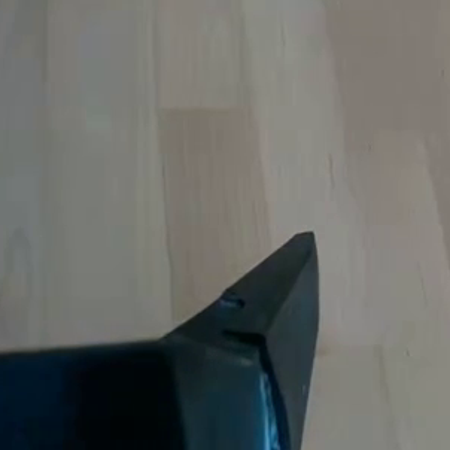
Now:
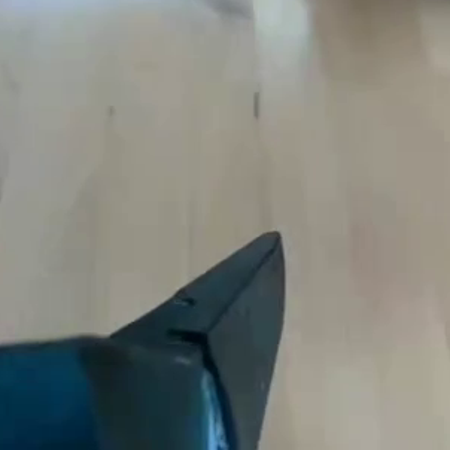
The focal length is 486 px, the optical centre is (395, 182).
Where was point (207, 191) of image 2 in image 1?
[177, 12]
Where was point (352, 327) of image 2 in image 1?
[339, 165]
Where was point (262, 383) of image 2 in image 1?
on the gripper
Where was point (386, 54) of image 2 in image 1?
out of view
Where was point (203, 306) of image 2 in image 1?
on the gripper
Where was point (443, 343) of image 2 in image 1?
[432, 187]
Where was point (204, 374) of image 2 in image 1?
on the gripper
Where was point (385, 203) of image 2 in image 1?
[375, 42]
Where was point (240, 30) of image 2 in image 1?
out of view
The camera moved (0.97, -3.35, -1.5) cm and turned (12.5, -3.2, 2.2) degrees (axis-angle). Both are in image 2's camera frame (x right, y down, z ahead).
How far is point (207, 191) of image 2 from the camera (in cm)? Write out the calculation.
Same point in image 1: (177, 12)
Lens distortion: small
Without the rotation = (177, 12) rotated by (-12.5, 3.2, -2.2) degrees = (214, 134)
Shift in y = 134 - 191 = -57 px
Pixels from centre = 134 - 182 = -48 px
Depth = (focal length * move down - pixels from centre * move ahead) / shift = (486 * (-3.35) - (-48) * (-1.5)) / (-57) = (-1628.1 - 72) / (-57) = -1700.1 / (-57) = 29.8 cm
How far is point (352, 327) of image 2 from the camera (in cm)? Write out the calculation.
Same point in image 1: (339, 165)
Lens distortion: small
Without the rotation = (339, 165) rotated by (-12.5, 3.2, -2.2) degrees = (367, 274)
Shift in y = 274 - 327 = -53 px
Pixels from centre = 274 - 182 = 92 px
Depth = (focal length * move down - pixels from centre * move ahead) / shift = (486 * (-3.35) - 92 * (-1.5)) / (-53) = (-1628.1 - (-138)) / (-53) = -1490.1 / (-53) = 28.1 cm
